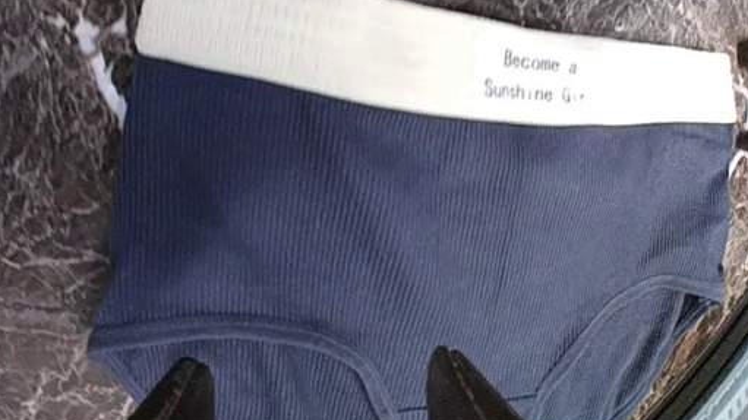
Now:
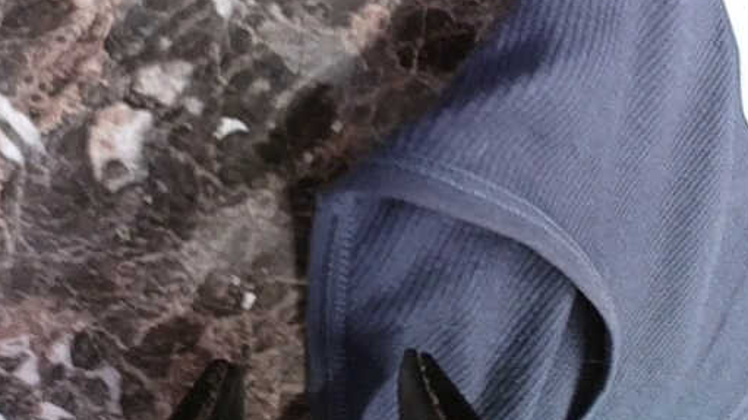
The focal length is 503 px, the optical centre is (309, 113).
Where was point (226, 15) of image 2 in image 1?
out of view
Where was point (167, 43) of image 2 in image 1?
out of view
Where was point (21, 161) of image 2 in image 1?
out of view
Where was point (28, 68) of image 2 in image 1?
out of view
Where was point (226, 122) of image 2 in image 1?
out of view
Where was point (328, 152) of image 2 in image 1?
out of view
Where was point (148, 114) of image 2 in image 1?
out of view
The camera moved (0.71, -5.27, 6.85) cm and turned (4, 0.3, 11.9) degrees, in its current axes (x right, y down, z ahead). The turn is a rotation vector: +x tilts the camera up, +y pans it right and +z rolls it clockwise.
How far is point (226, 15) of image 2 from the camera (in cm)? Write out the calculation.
Same point in image 1: out of view, so can't triangulate
Depth ≈ 9.9 cm
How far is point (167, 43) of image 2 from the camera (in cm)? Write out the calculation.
Same point in image 1: out of view, so can't triangulate
Depth ≈ 9.6 cm
